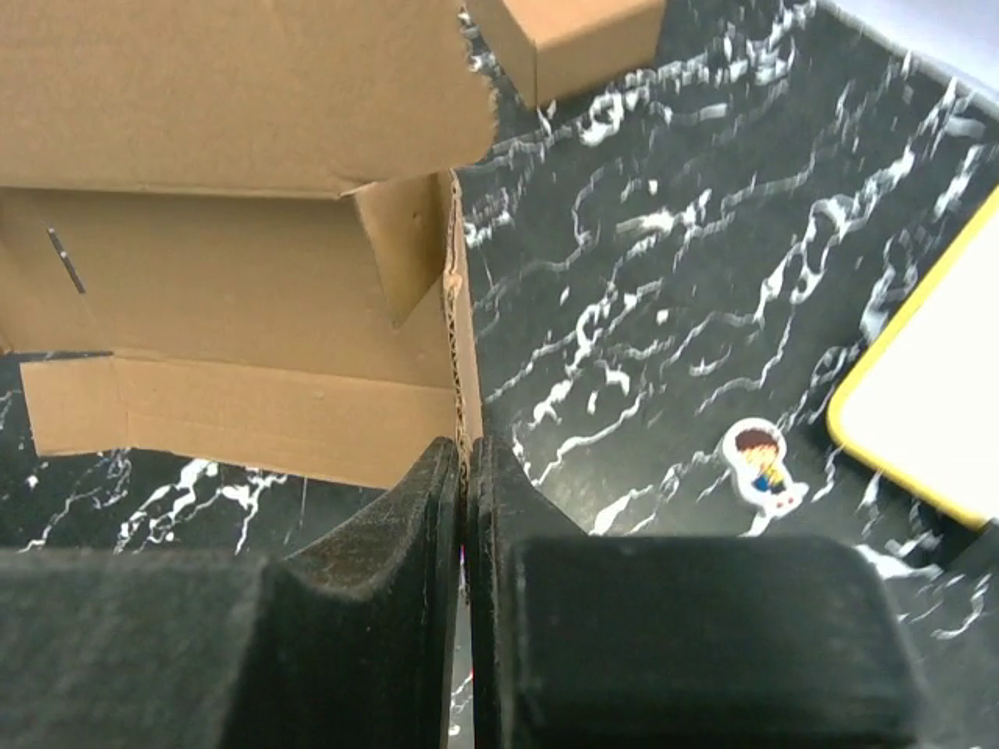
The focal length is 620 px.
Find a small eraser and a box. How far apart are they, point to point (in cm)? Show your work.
Small eraser: at (754, 448), depth ≈ 32.1 cm
Box: at (559, 47), depth ≈ 37.7 cm
Gap across the image ≈ 26.0 cm
Depth gap = 37.7 − 32.1 = 5.6 cm
Distance = √(gap across the image² + depth gap²) = √(26.0² + 5.6²) = 26.6 cm
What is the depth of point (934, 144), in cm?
38.5
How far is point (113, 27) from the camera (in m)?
0.126
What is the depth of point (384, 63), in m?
0.111
